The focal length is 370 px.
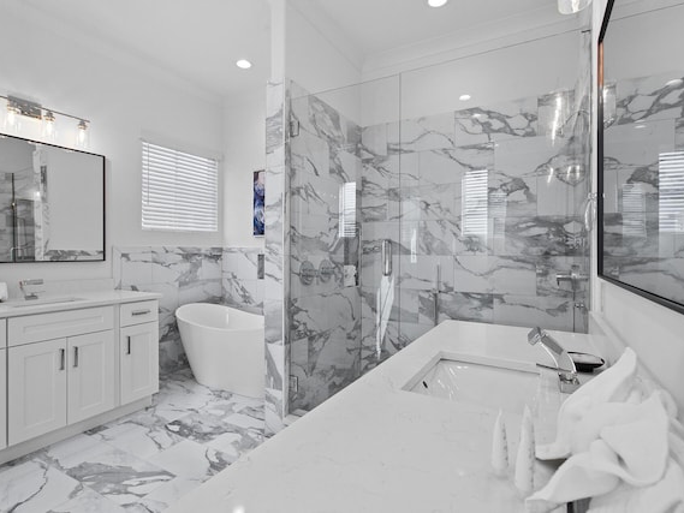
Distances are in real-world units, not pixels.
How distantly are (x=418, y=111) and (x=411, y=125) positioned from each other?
0.10 meters

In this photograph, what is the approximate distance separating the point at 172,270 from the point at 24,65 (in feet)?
6.19

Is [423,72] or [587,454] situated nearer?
[587,454]

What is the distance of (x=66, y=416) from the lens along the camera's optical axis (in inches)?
89.8

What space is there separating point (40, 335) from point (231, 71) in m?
2.70

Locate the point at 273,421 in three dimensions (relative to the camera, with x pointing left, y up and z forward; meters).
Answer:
(0.45, -1.07, 2.42)

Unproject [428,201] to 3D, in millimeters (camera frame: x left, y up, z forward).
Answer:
(-554, 356, 2411)

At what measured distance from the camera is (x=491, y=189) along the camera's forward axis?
2282 millimetres

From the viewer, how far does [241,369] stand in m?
3.05

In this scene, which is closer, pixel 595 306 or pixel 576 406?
pixel 576 406

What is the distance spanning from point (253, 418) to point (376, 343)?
1063 mm

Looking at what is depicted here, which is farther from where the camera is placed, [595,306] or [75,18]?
[75,18]

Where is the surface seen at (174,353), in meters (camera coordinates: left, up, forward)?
(1.63, -0.95, 3.60)

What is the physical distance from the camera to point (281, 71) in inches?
92.0

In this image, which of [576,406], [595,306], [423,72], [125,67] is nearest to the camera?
[576,406]

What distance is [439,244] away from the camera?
7.86ft

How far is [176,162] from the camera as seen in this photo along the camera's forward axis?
3683 mm

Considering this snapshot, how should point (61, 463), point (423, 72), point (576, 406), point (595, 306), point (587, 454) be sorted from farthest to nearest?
point (423, 72) > point (61, 463) > point (595, 306) > point (576, 406) > point (587, 454)

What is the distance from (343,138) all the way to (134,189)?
6.56 feet

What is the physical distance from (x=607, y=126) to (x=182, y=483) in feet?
7.75

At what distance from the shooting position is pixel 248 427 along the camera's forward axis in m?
2.57

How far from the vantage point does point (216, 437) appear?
240 centimetres

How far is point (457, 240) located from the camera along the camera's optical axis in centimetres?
236
